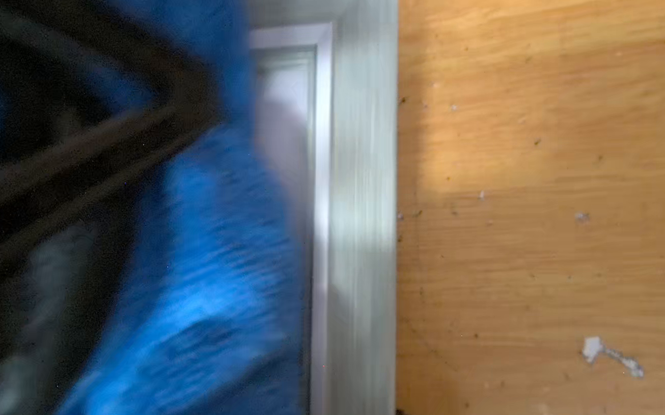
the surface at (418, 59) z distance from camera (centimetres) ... 11.0
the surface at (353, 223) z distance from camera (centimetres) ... 9.0
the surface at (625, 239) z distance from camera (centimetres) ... 9.5
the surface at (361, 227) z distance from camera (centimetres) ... 8.9
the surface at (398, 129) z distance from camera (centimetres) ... 10.8
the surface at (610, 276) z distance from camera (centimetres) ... 9.4
